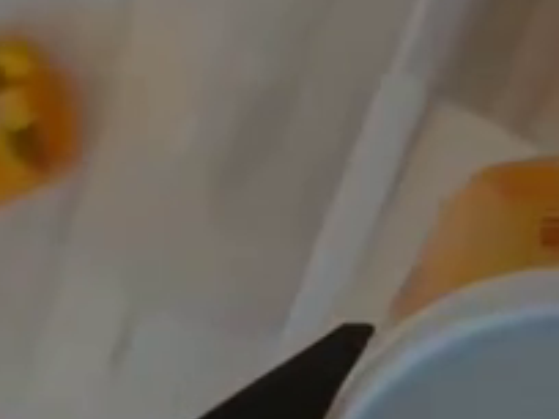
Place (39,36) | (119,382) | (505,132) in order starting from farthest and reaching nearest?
(119,382), (39,36), (505,132)

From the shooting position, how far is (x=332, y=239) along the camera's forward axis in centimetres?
20.5

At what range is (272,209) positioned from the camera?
208 millimetres

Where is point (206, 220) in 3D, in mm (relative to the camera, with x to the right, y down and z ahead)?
(-16, 3, 217)

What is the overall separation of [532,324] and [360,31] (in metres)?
0.130

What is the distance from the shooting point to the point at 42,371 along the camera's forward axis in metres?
0.254

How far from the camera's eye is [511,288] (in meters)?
0.067

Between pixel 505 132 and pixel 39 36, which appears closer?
pixel 505 132

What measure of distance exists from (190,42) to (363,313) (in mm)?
72

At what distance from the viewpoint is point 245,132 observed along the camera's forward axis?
20.5 cm

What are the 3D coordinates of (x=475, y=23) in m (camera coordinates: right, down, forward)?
(0.039, -0.038, 0.175)

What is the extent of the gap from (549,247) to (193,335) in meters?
0.163

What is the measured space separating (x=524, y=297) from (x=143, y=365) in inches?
7.27

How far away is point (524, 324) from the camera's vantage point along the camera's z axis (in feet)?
0.210

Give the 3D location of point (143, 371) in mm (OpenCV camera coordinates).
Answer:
(-33, 41, 240)

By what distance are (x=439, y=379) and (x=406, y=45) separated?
0.126 meters

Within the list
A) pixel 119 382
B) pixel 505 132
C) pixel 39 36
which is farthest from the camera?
pixel 119 382

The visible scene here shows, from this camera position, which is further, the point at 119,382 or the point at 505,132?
the point at 119,382

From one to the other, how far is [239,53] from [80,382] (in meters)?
0.103

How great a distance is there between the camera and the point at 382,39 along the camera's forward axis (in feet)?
0.604

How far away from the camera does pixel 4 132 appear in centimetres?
21.0

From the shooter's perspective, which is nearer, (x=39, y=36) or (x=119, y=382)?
(x=39, y=36)

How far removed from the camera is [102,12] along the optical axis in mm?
210
